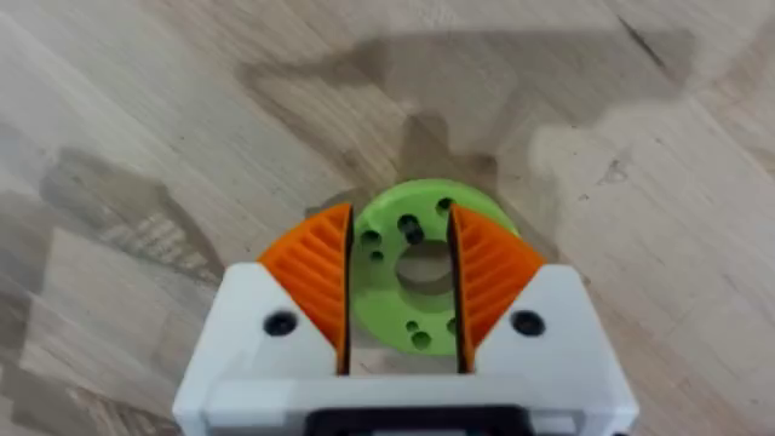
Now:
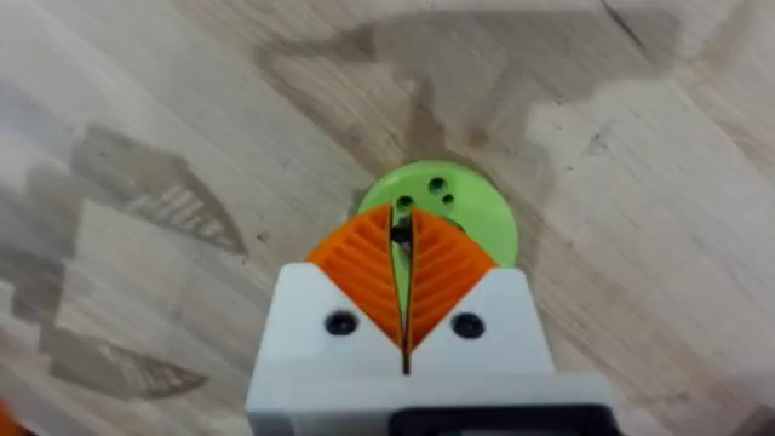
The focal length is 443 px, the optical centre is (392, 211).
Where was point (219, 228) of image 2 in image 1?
[201, 260]
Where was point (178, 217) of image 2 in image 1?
[157, 248]
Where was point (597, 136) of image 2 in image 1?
[615, 162]
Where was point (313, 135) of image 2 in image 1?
[305, 159]
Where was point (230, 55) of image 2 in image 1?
[217, 73]
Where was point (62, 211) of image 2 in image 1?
[30, 240]
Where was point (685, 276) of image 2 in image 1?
[715, 317]
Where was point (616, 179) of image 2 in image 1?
[637, 210]
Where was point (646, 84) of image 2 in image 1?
[668, 106]
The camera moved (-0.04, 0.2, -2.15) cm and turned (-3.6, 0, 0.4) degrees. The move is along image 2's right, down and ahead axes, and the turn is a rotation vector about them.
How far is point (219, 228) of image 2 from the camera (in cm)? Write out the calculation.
Match in image 1: (201, 260)
Lens distortion: small
Corrected for the turn = (201, 260) rotated by (3.6, 0, -0.4) degrees = (202, 233)
Parallax in x = 202 - 219 = -17 px
Pixels from centre = 202 - 392 = -190 px
Depth = (focal length · move right - pixels from centre · move ahead) / parallax = (443 · (-0.04) - (-190) · (-2.15)) / (-17) = (-17.72 - 408.5) / (-17) = -426.22 / (-17) = 25.1 cm
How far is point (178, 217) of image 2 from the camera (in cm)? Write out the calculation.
Match in image 1: (157, 248)
Lens distortion: small
Corrected for the turn = (157, 248) rotated by (3.6, 0, -0.4) degrees = (158, 222)
Parallax in x = 158 - 178 = -20 px
Pixels from centre = 158 - 392 = -234 px
Depth = (focal length · move right - pixels from centre · move ahead) / parallax = (443 · (-0.04) - (-234) · (-2.15)) / (-20) = (-17.72 - 503.1) / (-20) = -520.82 / (-20) = 26.0 cm
